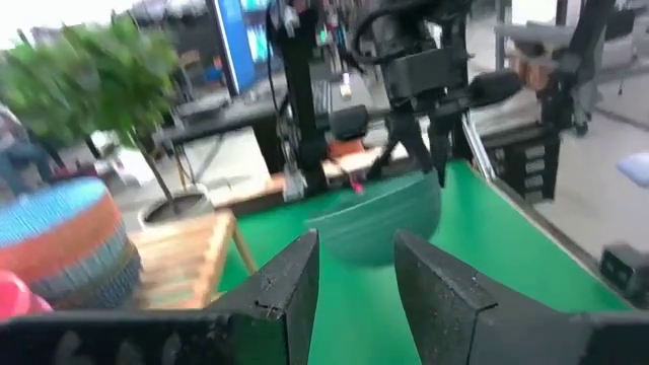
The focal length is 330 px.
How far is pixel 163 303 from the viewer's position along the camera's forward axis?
13.69 inches

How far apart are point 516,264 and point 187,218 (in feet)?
1.78

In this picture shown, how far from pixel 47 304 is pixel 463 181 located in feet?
2.29

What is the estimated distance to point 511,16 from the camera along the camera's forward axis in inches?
124.22

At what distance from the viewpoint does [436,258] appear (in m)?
0.08

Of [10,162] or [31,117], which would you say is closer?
[31,117]

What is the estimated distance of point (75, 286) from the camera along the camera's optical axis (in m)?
0.28

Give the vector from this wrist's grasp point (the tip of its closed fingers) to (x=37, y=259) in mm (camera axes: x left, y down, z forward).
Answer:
(240, 39, 148)

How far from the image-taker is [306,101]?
646 millimetres

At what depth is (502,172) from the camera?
2.686 feet

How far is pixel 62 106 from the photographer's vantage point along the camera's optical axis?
43.1 cm

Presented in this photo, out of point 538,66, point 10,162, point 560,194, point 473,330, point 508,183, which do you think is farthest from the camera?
point 10,162

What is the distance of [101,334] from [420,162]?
1.112 ft

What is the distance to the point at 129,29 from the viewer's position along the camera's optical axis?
1.468ft

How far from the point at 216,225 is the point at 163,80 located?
9.44 inches

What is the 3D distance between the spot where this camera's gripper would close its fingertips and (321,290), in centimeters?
45.6

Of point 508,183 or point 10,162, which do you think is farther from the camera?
point 10,162

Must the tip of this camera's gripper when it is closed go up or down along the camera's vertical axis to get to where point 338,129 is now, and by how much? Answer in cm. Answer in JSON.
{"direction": "up", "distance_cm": 8.0}

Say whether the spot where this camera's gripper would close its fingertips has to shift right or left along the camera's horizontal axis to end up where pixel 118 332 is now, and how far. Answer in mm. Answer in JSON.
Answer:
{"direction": "left", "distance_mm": 33}

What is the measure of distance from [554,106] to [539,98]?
4.1cm

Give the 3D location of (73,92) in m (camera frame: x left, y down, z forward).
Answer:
(0.325, -0.119, 0.416)

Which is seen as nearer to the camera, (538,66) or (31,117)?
(31,117)

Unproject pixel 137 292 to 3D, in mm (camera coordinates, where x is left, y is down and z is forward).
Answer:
(213, 120, 366)

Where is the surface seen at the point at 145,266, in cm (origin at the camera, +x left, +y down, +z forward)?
(23.3, 10.3, 41.8)

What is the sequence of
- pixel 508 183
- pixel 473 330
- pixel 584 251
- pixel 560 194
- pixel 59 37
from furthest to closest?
pixel 560 194 > pixel 508 183 > pixel 584 251 > pixel 59 37 > pixel 473 330

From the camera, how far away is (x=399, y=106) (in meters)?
0.33

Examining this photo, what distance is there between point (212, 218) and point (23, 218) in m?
0.22
